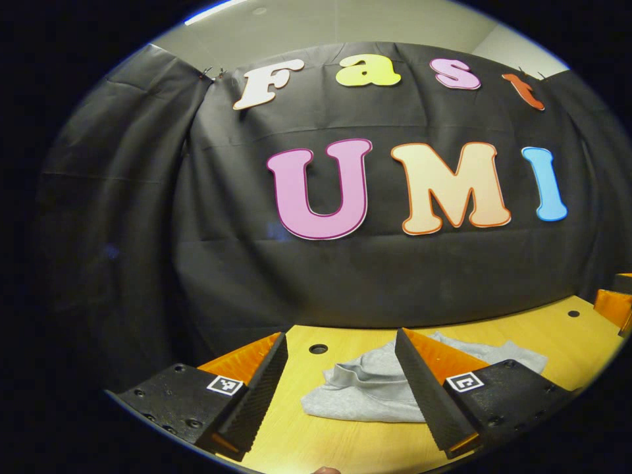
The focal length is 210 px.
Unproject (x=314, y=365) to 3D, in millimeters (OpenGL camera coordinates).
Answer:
(-14, -369, -446)

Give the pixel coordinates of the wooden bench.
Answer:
[511, 336]

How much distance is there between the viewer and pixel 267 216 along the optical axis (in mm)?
665

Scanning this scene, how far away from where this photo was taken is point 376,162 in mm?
566

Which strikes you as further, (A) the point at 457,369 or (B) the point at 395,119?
(B) the point at 395,119

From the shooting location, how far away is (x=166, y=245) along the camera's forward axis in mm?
656

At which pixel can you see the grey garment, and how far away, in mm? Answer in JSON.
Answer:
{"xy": [372, 388], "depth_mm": 297}

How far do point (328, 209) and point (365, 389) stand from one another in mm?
533

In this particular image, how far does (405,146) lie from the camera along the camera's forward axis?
540 mm

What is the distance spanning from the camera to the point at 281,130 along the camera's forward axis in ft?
2.098

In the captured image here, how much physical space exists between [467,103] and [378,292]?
0.847m

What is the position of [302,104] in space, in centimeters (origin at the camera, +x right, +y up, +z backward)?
(-6.5, 54.0, -61.8)

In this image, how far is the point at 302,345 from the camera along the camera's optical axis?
55.1cm

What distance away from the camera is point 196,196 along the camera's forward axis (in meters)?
0.718

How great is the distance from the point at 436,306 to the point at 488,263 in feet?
0.733

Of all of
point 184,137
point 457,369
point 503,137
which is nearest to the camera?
point 457,369

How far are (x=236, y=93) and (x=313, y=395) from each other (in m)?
1.220

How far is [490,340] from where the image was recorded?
14.73 inches

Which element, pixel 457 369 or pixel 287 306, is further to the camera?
pixel 287 306
